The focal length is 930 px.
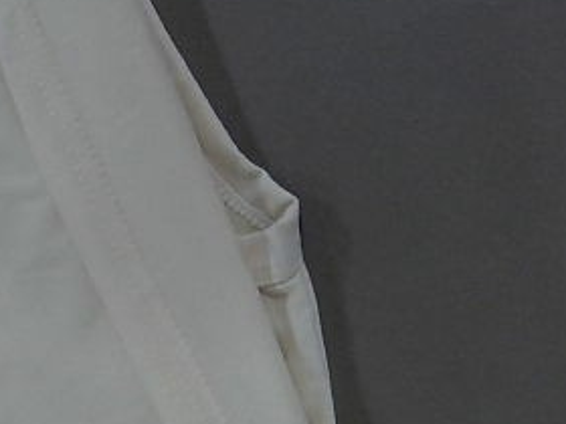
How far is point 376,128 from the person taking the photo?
29.6cm

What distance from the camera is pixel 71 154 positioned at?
31.4 cm

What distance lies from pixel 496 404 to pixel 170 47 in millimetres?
155

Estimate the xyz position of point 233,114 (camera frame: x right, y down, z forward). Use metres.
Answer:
(-0.016, -0.032, 0.307)

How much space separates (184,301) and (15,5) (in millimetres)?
115

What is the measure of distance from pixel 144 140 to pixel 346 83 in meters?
0.069

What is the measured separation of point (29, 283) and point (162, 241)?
5.5cm

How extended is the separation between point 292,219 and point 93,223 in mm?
68

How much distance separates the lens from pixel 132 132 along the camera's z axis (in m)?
0.307

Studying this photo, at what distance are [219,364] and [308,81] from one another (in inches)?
3.78

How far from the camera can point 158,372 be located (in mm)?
310

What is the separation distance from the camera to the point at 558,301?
0.286m

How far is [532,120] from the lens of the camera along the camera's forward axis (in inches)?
11.25

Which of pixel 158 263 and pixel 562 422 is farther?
pixel 158 263

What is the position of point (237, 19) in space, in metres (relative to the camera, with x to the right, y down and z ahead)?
(-0.015, -0.063, 0.304)

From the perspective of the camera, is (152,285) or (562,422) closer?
(562,422)

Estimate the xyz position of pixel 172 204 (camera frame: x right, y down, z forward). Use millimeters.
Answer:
(-36, -2, 305)

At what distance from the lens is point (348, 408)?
0.997 ft

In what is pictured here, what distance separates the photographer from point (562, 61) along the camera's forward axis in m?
0.284

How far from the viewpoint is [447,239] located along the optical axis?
293 mm
